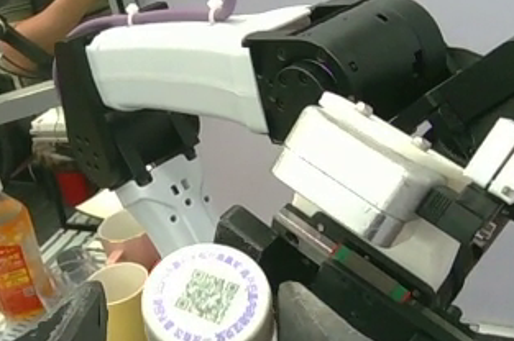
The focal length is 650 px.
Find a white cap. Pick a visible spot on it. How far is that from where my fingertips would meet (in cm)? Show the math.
Where the fingertips would meet: pixel (186, 290), depth ≈ 14.9 cm
White cap: pixel (207, 294), depth ≈ 14.3 cm
Forward = object depth - fingertip depth = 14.3 - 14.9 = -0.6 cm
Right of the fingertips ≈ 0.5 cm
Down from the fingertips ≈ 0.0 cm
Straight-line distance = √(forward² + right² + down²) = √((-0.6)² + 0.5² + 0.0²) = 0.8 cm
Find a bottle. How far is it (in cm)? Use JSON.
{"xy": [2, 228], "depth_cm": 85.8}
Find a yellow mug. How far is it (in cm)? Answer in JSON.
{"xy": [123, 281], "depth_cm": 78.1}
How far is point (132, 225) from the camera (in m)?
0.873
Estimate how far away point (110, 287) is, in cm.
78.1
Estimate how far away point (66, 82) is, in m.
0.490
